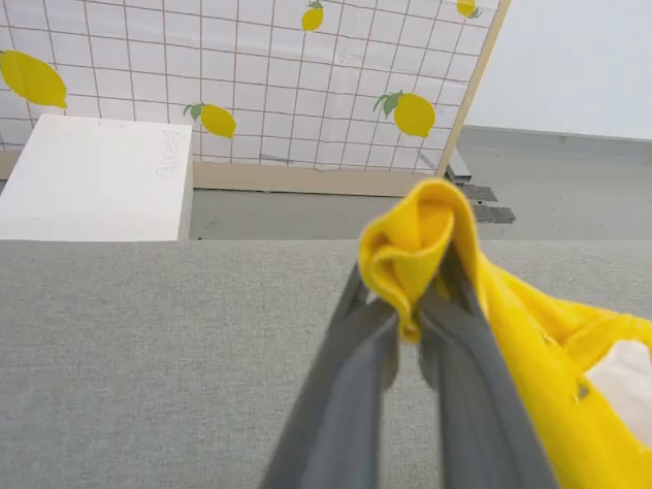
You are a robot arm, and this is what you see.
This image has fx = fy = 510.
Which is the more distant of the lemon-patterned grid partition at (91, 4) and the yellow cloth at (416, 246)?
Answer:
lemon-patterned grid partition
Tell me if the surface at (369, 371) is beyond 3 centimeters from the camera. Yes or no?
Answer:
yes
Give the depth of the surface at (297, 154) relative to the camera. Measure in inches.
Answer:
36.8
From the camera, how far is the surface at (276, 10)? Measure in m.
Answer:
0.731
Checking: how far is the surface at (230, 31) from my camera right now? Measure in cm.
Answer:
74.7
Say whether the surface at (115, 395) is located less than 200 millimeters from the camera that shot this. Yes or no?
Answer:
no
